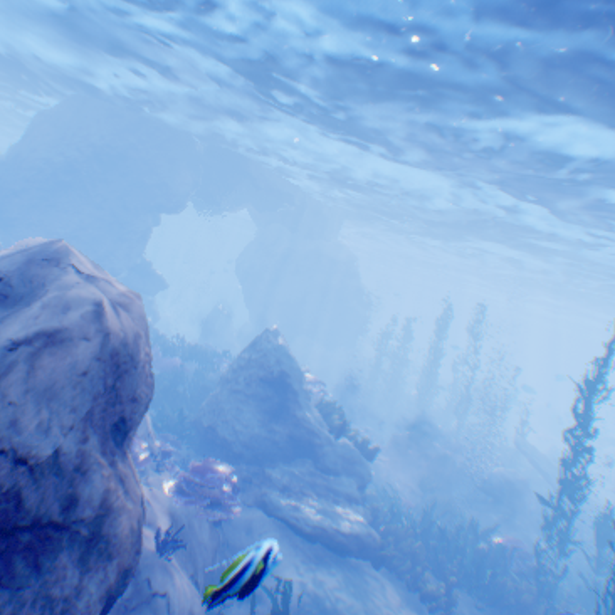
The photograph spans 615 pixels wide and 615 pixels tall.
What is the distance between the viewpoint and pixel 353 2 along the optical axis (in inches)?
459

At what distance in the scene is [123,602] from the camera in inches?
300

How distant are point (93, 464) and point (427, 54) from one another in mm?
12506

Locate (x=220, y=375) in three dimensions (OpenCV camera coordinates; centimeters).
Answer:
(-276, 200, 1697)

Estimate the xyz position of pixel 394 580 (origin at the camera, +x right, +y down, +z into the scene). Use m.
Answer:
(1.77, 5.91, 13.55)

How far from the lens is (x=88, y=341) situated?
515 centimetres

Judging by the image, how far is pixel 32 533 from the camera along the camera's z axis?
461 centimetres

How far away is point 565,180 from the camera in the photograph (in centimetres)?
2056

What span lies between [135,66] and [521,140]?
47.2 feet

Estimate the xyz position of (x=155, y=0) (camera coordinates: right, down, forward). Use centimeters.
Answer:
(-428, -871, 1368)

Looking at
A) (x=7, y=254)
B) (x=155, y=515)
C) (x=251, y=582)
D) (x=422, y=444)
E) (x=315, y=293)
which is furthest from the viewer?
(x=315, y=293)

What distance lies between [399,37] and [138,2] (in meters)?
7.57

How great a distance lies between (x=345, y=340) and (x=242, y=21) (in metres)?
29.2

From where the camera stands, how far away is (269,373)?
51.2ft

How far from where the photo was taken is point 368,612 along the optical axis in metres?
11.7

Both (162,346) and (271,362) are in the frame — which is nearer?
(271,362)

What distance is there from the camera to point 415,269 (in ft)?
220

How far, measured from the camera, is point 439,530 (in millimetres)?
15422

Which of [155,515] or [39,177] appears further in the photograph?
[39,177]

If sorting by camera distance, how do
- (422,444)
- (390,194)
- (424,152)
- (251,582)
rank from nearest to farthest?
(251,582)
(424,152)
(422,444)
(390,194)

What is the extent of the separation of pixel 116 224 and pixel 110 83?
336 inches

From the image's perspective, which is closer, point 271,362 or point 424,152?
point 271,362

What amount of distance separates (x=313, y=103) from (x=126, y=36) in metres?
7.04
